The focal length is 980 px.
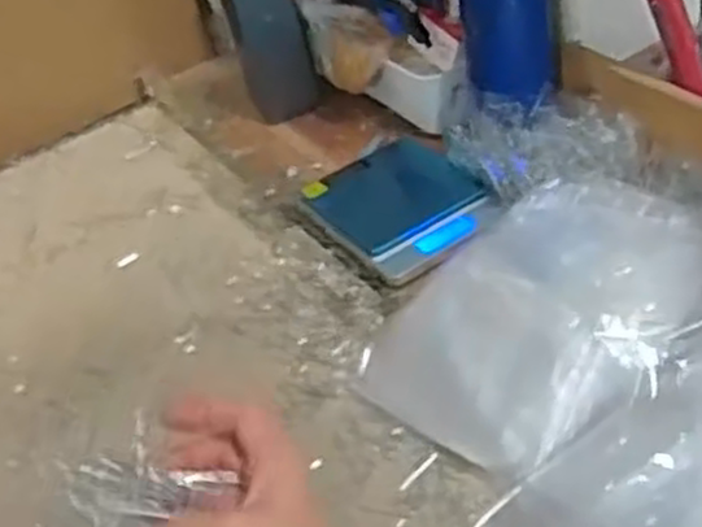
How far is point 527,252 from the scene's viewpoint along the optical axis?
22.66 inches

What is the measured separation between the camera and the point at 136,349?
0.652 metres

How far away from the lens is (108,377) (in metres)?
0.637

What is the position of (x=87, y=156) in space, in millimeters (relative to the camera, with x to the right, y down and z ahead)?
(-213, -89, 830)

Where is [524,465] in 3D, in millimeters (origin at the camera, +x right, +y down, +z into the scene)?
(89, 102, 500)

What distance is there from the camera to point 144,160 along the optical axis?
81.1cm

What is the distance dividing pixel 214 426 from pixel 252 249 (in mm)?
238

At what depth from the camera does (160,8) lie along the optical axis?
85.7cm

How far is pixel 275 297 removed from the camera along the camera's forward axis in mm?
641

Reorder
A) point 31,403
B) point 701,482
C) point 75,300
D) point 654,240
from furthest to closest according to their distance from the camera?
point 75,300 → point 31,403 → point 654,240 → point 701,482

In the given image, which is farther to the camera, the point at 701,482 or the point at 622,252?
the point at 622,252

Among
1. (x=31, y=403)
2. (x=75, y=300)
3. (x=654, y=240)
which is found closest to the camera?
(x=654, y=240)

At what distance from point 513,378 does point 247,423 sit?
14.9 centimetres

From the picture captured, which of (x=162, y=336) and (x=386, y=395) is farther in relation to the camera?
(x=162, y=336)

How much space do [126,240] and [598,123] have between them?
347mm

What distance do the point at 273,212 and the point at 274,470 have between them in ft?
1.037

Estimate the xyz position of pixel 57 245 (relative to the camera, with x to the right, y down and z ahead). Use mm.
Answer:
(-209, -15, 741)

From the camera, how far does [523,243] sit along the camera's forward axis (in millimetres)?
581

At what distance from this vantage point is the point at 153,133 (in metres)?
0.841

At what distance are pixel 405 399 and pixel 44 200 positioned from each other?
1.228ft

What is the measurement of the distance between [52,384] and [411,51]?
339 millimetres

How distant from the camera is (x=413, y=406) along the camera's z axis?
551mm

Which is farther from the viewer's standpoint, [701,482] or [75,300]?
[75,300]
